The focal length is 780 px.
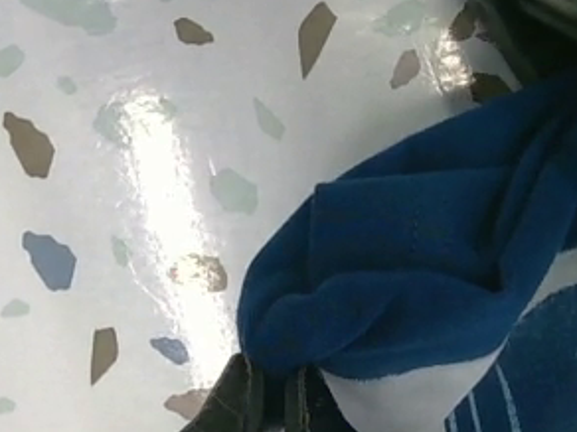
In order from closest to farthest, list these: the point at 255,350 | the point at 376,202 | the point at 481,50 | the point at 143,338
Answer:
the point at 255,350 → the point at 376,202 → the point at 481,50 → the point at 143,338

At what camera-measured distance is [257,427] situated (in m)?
0.107

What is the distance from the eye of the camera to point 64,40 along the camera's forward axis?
8.11 inches

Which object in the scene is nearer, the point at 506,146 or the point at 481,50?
the point at 506,146

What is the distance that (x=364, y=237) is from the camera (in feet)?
0.536

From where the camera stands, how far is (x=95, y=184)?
21.3 centimetres

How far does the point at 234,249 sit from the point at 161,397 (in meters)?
0.050

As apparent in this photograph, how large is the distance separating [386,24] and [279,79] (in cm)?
3.0

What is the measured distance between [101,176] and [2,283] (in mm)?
43

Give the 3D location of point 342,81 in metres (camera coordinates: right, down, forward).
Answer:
(0.014, -0.034, 0.203)

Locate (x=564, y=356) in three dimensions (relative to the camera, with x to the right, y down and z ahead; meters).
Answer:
(0.068, 0.034, 0.189)

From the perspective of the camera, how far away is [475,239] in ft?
0.560

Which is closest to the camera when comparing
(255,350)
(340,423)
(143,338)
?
(340,423)

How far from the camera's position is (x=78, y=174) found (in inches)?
8.36

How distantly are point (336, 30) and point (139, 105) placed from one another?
0.055 meters

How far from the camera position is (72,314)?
0.721 feet

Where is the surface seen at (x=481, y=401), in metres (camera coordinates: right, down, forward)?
(0.047, 0.046, 0.188)

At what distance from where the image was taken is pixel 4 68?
0.208 metres

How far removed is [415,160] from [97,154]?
8.7 centimetres

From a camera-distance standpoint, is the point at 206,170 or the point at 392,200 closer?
the point at 392,200

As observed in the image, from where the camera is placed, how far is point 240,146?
20.8 cm

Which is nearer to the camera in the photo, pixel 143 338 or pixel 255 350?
pixel 255 350

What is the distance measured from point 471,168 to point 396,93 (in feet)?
0.124
